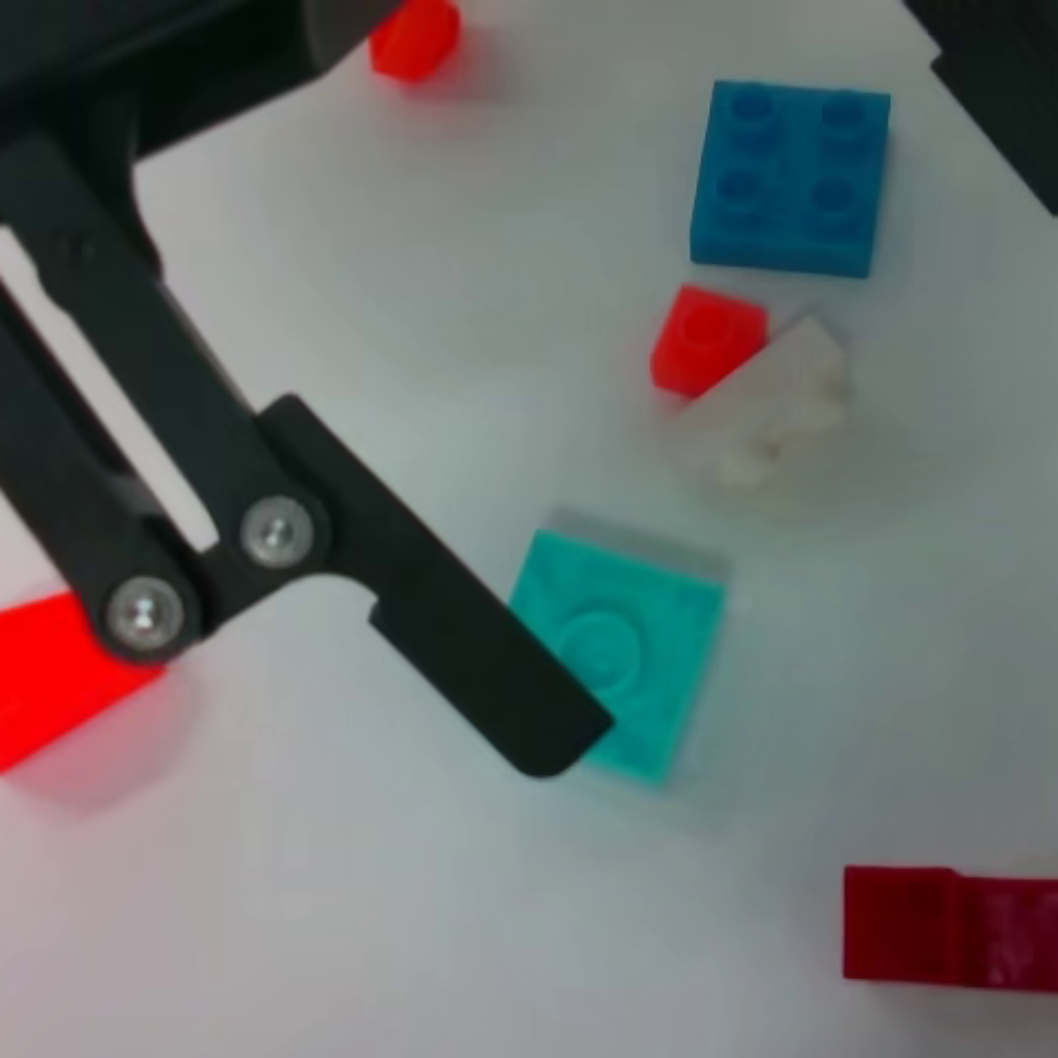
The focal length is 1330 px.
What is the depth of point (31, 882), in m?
0.207
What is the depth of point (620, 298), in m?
0.234
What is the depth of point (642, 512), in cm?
22.0
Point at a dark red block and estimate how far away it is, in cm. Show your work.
Position in the image: (922, 924)
Opposite edges: (1023, 991), (1029, 879)
Apparent size = sqrt((1029 - 1023)^2 + (991 - 879)^2) = 112 px
Physical size ≈ 1.5 cm
Depth = focal length * physical size / apparent size = 1330 * 1.5 / 112 = 17.8 cm
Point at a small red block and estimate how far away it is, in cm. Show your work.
Position in the image: (713, 331)
Opposite edges: (693, 398), (726, 298)
Apparent size = sqrt((726 - 693)^2 + (398 - 298)^2) = 105 px
Physical size ≈ 1.8 cm
Depth = focal length * physical size / apparent size = 1330 * 1.8 / 105 = 22.8 cm
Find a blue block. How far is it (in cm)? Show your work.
Position in the image: (794, 155)
Opposite edges: (781, 270), (797, 88)
Apparent size = sqrt((797 - 781)^2 + (270 - 88)^2) = 183 px
Physical size ≈ 3.3 cm
Depth = focal length * physical size / apparent size = 1330 * 3.3 / 183 = 24.0 cm
